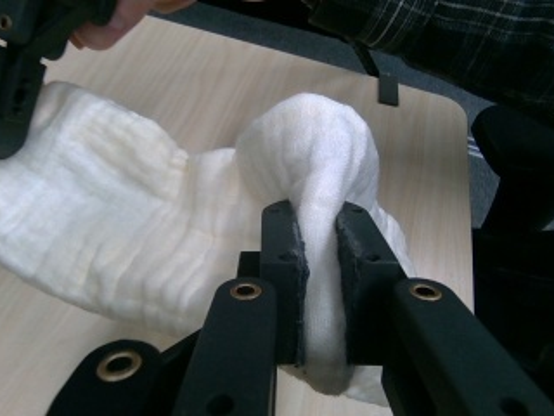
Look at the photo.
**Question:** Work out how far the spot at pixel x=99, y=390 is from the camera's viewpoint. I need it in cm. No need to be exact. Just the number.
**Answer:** 5

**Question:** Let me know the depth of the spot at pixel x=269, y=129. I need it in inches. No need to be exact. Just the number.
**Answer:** 5

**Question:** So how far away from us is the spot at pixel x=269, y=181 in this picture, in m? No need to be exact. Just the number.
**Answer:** 0.11

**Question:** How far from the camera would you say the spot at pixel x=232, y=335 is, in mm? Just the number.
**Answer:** 60

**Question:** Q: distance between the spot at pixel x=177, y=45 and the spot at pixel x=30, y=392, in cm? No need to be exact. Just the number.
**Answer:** 33

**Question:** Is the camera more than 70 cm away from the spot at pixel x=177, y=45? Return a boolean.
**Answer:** False

